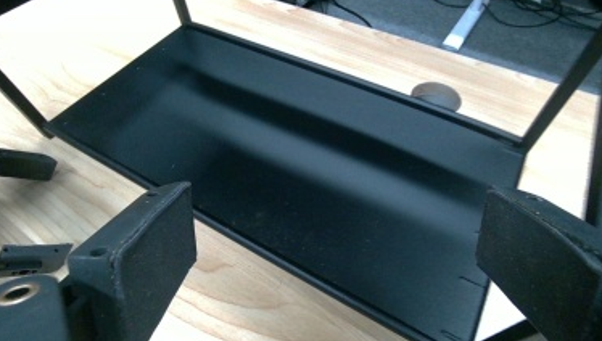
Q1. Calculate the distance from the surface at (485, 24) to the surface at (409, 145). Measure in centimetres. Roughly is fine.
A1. 152

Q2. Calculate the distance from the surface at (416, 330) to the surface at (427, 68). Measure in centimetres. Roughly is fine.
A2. 26

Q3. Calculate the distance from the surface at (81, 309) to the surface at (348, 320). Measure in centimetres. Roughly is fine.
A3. 18

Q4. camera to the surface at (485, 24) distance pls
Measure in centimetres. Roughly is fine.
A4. 149

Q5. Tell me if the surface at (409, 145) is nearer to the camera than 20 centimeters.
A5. Nope

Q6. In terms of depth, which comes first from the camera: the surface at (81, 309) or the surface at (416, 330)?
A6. surface at (81, 309)

